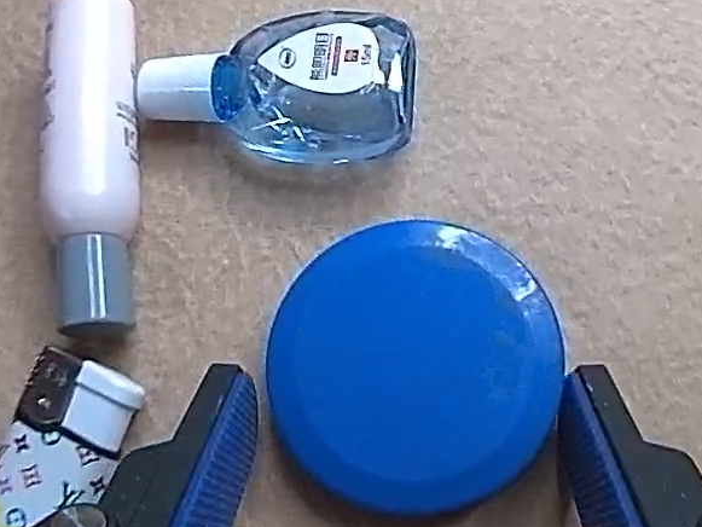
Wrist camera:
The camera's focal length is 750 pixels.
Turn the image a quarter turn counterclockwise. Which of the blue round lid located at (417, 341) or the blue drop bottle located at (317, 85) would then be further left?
The blue drop bottle
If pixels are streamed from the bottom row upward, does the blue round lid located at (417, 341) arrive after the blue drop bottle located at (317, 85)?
No
